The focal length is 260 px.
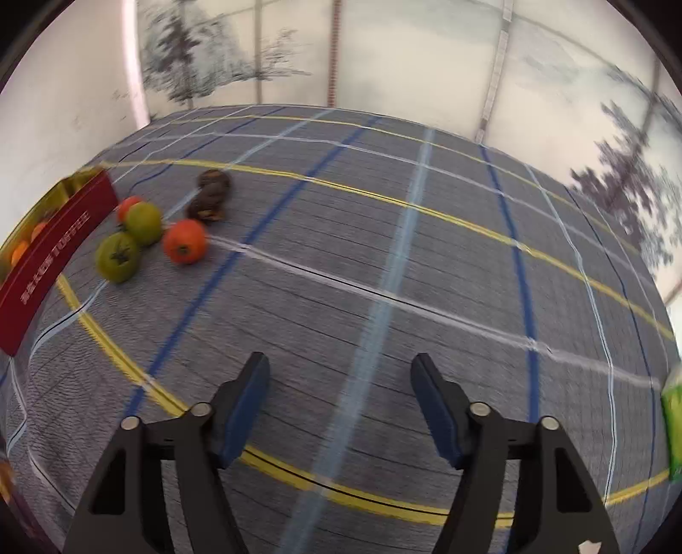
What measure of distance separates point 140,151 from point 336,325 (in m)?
0.504

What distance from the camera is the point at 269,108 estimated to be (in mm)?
460

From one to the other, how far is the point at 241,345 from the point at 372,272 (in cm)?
9.2

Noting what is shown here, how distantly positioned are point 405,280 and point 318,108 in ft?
1.579

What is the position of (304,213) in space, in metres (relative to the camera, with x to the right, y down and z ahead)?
(-0.028, -0.061, 0.204)

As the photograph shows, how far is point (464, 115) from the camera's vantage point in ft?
1.975

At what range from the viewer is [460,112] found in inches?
23.62

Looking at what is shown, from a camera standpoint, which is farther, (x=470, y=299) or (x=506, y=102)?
(x=506, y=102)

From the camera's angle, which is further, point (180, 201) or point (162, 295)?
point (180, 201)

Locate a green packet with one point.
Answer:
[674, 431]

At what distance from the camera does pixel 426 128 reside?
16.22 inches

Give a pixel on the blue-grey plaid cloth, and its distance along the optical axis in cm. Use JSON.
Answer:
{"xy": [384, 256], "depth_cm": 17.9}

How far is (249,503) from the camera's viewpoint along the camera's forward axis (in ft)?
0.267

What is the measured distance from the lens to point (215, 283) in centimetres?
15.5

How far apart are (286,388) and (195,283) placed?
9.3 centimetres

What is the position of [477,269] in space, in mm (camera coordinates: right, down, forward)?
(103, -15, 177)

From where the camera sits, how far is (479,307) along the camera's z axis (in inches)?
6.11

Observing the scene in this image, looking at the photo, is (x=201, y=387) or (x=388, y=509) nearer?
(x=388, y=509)

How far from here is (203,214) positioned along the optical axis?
0.588 ft
